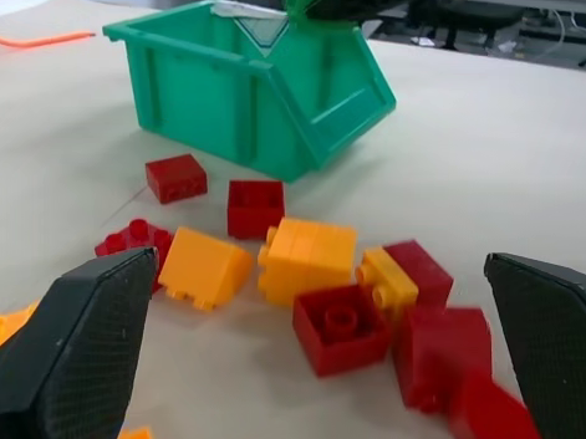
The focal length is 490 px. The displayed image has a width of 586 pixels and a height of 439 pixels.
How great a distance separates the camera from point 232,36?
0.42 m

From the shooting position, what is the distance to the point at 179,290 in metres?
0.23

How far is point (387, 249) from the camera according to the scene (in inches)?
9.14

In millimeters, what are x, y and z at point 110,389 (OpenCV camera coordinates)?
(-28, 26, 73)

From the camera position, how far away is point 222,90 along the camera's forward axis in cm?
33.5

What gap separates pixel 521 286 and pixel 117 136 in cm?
36.7

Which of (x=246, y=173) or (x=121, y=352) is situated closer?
(x=121, y=352)

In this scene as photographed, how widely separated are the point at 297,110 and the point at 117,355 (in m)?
0.25

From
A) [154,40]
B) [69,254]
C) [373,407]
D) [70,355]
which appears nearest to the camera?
[70,355]

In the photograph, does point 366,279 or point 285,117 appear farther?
point 285,117

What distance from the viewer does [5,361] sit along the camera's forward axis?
0.06 m

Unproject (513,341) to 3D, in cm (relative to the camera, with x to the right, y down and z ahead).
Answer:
(4.1, 2.3, 9.1)

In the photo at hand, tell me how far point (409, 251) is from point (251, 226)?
92mm

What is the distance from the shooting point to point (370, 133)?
1.333ft

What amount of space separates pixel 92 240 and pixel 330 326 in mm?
154

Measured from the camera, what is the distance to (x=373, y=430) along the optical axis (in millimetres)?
187

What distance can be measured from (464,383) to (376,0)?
8.95 inches

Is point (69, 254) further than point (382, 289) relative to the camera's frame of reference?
Yes

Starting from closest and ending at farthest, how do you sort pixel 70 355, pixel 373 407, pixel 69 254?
1. pixel 70 355
2. pixel 373 407
3. pixel 69 254

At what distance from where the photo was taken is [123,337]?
0.08 metres

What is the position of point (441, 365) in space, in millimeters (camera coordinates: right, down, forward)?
(56, 56, 185)

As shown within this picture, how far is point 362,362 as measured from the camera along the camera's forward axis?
20.7 cm

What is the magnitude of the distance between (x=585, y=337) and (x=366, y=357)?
5.61 inches
